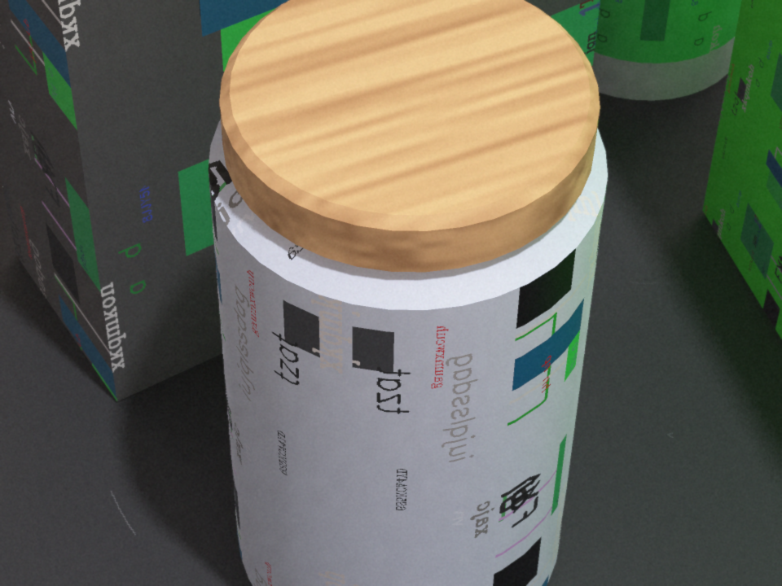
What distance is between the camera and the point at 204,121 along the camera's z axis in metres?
0.466

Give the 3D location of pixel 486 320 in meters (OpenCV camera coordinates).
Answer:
(0.018, 0.005, 0.373)

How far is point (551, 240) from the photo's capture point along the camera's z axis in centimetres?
37.5

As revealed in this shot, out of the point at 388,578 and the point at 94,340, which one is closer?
the point at 388,578

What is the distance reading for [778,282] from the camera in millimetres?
528

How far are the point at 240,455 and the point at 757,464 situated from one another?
145 millimetres

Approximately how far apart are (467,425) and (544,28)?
0.080 meters

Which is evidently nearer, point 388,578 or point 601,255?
point 388,578

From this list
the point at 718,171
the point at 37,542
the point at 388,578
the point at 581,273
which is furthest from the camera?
the point at 718,171

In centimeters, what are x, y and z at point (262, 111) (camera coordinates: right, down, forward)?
(-2.4, -3.4, 37.3)

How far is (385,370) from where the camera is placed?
380mm

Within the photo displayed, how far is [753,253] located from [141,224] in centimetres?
17.1

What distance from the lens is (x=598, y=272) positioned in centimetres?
55.2

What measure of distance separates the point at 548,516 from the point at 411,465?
5.7cm

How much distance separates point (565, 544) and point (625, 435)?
0.038m

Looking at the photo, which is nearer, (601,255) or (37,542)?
(37,542)

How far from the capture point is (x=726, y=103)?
533 millimetres

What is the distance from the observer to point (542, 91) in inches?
14.87

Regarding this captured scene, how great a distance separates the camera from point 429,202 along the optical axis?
35.8 centimetres

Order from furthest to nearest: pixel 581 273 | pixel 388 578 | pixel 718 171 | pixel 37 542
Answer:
1. pixel 718 171
2. pixel 37 542
3. pixel 388 578
4. pixel 581 273

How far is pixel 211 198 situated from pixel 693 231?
210 millimetres

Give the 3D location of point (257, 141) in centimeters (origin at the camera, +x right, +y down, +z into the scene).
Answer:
(-2.5, -2.8, 36.8)

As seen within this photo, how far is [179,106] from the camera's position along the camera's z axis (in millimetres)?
458
